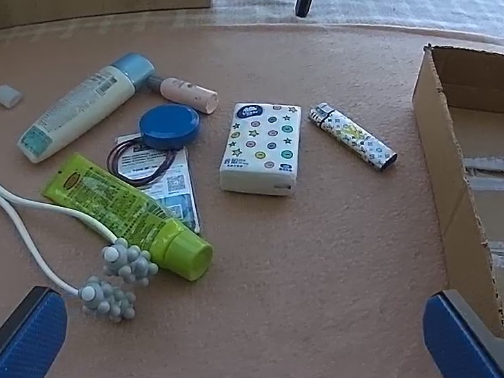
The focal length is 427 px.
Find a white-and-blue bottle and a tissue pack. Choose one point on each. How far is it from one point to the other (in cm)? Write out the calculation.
White-and-blue bottle: at (82, 115), depth ≈ 35.4 cm
Tissue pack: at (262, 149), depth ≈ 31.0 cm
Difference across the image ≈ 15.9 cm
Depth difference = 35.4 − 31.0 = 4.4 cm
Straight-line distance = √(difference across the image² + depth difference²) = √(15.9² + 4.4²) = 16.5 cm
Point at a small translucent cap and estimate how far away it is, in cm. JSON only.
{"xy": [6, 95], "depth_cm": 40.0}
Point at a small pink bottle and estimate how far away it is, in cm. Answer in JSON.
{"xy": [189, 94], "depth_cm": 37.2}
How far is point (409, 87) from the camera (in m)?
0.40
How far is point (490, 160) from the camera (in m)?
0.33
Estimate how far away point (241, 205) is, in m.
0.31
